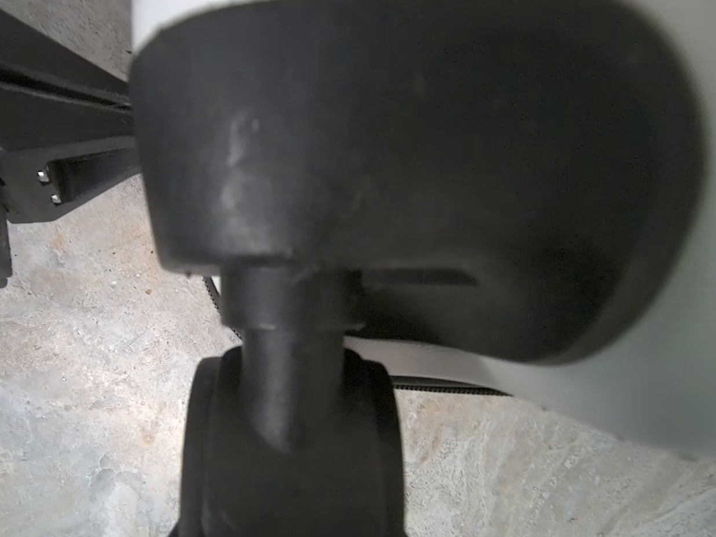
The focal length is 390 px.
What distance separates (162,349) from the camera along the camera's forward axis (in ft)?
0.803

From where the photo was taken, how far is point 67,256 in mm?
234

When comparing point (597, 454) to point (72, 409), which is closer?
point (72, 409)

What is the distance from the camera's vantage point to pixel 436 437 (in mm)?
281

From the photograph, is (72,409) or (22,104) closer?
(22,104)

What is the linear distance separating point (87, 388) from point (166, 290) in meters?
0.086

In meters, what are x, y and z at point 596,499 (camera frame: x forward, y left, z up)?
(0.303, -0.165, -0.154)

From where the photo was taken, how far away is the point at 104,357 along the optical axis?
23.7cm

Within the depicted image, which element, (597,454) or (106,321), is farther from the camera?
(597,454)

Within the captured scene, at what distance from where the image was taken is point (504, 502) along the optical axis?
0.290m

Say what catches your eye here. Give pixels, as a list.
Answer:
- black caster wheel [289,474]

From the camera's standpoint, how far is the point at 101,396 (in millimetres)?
235

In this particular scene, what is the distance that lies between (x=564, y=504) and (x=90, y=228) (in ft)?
1.243

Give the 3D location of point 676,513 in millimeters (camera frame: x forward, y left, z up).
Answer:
(314, -220, -164)

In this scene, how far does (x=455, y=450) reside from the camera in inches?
11.15

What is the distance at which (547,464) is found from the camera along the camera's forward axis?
0.296 metres

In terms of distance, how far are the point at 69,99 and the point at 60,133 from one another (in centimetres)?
1.5

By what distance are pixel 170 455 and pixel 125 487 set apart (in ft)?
0.131
